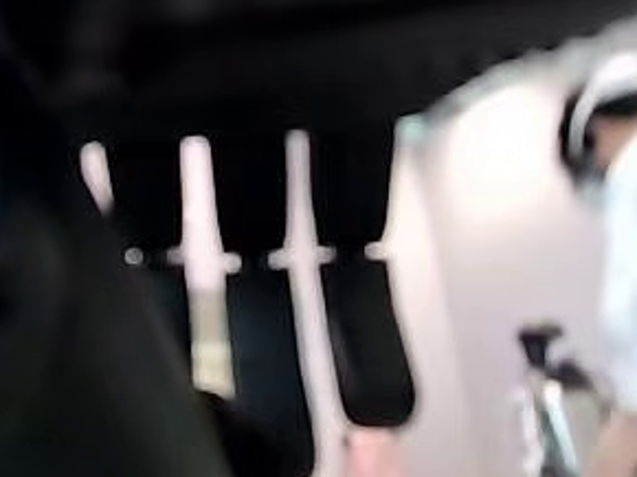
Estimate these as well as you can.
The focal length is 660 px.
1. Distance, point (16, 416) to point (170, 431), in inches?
0.8 in.
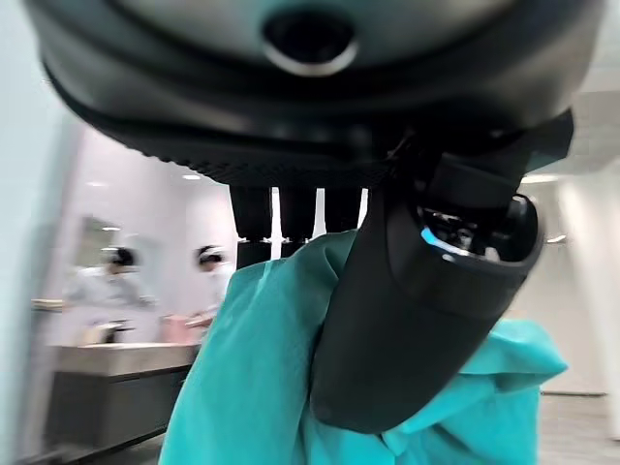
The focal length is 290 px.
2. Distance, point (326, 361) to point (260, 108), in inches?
2.3 in.
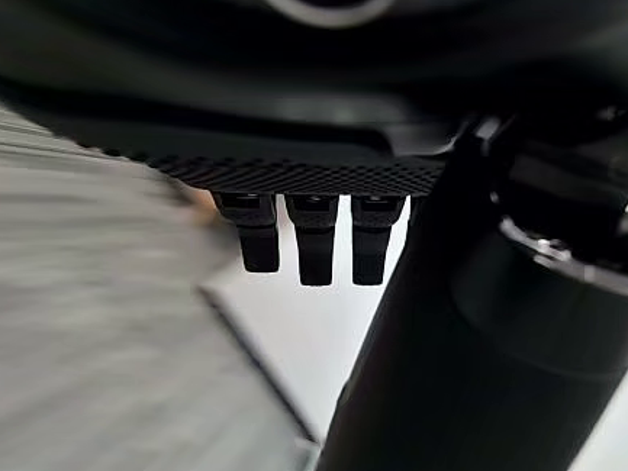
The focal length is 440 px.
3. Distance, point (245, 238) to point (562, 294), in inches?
4.5 in.
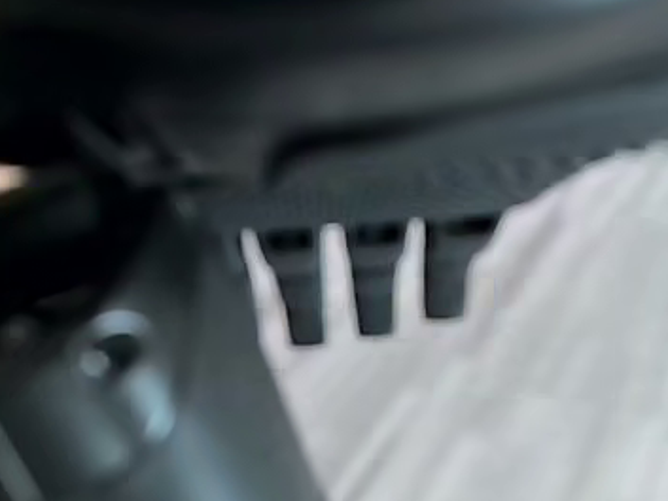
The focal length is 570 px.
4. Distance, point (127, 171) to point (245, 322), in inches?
1.0 in.
